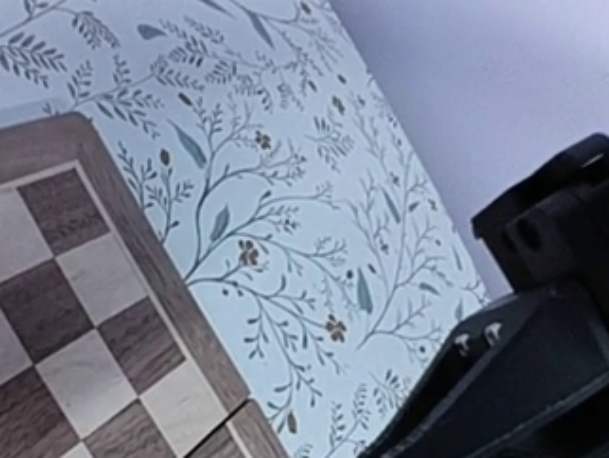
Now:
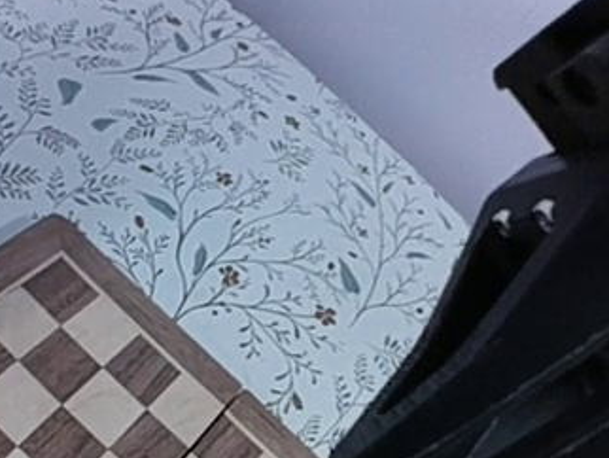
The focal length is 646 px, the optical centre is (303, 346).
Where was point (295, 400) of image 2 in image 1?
[290, 420]
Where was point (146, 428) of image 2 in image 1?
[133, 422]
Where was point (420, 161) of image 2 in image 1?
[445, 189]
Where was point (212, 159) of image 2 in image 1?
[255, 115]
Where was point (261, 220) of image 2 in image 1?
[291, 200]
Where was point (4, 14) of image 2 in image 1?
out of view
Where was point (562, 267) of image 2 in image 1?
moved
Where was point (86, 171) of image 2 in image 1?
[118, 77]
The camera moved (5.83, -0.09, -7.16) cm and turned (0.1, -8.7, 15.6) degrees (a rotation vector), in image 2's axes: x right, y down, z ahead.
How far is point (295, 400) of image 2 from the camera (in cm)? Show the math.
Same point in image 1: (290, 420)
Lens distortion: small
Without the rotation = (290, 420) rotated by (-0.1, 8.7, -15.6) degrees = (408, 409)
Shift in x = 408 - 295 = 113 px
Pixels from centre = 408 - 303 = 105 px
Depth = (focal length * move right - pixels from centre * move ahead) / shift = (646 * 5.83 - 105 * (-7.16)) / 113 = (3766.18 - (-751.8)) / 113 = 4517.98 / 113 = 40.0 cm
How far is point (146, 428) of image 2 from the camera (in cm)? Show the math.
Same point in image 1: (133, 422)
Lens distortion: small
Without the rotation = (133, 422) rotated by (-0.1, 8.7, -15.6) degrees = (259, 450)
Shift in x = 259 - 146 = 113 px
Pixels from centre = 259 - 303 = -44 px
Depth = (focal length * move right - pixels from centre * move ahead) / shift = (646 * 5.83 - (-44) * (-7.16)) / 113 = (3766.18 - 315.04) / 113 = 3451.14 / 113 = 30.5 cm
